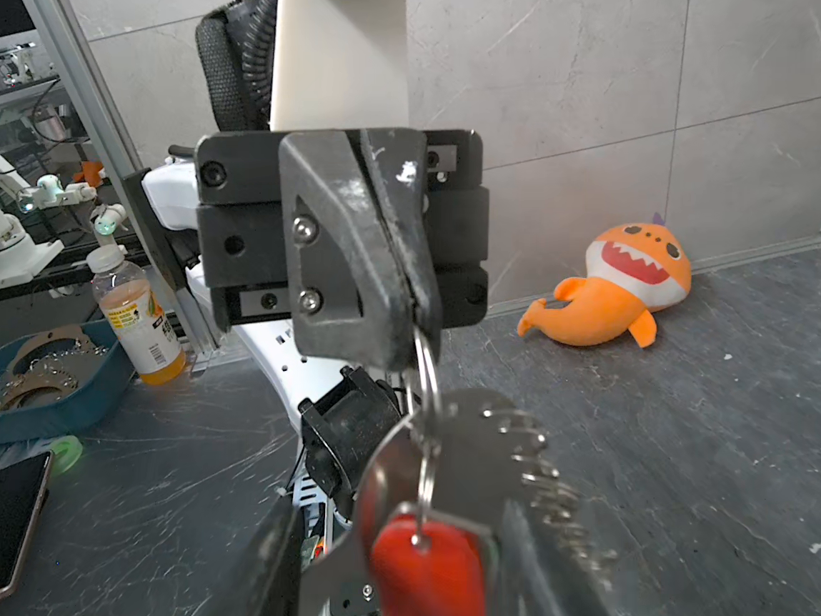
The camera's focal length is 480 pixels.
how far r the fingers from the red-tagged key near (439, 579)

0.014 meters

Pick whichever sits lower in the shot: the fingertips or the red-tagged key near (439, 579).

the red-tagged key near (439, 579)

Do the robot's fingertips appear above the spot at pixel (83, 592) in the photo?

yes

